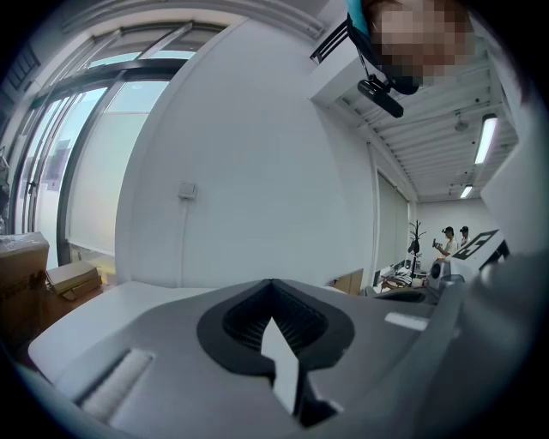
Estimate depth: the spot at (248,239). 717 mm
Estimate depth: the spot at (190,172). 599 mm
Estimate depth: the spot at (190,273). 573 mm
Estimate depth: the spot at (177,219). 567 mm
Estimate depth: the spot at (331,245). 1010 mm
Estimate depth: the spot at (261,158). 773 mm
